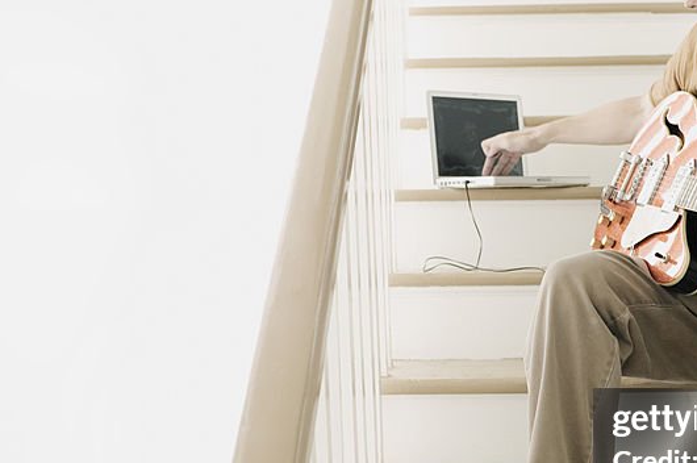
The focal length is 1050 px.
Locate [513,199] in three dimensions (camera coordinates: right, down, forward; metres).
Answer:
(0.34, -0.07, 2.13)

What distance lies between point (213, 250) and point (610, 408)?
2023 mm

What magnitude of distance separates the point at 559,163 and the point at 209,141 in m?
1.35

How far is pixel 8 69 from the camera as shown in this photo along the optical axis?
92.7 inches

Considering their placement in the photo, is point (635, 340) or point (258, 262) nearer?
point (635, 340)

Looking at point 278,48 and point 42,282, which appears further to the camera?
point 278,48

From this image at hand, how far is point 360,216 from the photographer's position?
1635 mm

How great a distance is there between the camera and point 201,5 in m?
3.30

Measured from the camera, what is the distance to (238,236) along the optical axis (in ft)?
11.2

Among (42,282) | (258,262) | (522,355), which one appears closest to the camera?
(522,355)

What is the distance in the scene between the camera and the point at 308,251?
3.23 feet

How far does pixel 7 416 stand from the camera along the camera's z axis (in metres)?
2.30

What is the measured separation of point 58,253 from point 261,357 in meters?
1.74

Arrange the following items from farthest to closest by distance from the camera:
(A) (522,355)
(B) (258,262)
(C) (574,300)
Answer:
(B) (258,262) > (A) (522,355) > (C) (574,300)

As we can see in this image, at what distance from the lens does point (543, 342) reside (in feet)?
4.74

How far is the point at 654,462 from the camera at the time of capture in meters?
1.61

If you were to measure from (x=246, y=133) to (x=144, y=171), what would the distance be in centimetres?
58

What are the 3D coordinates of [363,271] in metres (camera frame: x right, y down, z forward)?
(0.03, 0.06, 1.69)

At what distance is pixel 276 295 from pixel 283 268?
0.03 meters

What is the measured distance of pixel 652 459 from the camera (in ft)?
5.26

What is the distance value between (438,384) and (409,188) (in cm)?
69

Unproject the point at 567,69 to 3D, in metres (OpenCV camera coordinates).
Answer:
(0.53, -0.39, 2.51)

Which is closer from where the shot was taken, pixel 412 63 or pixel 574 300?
pixel 574 300
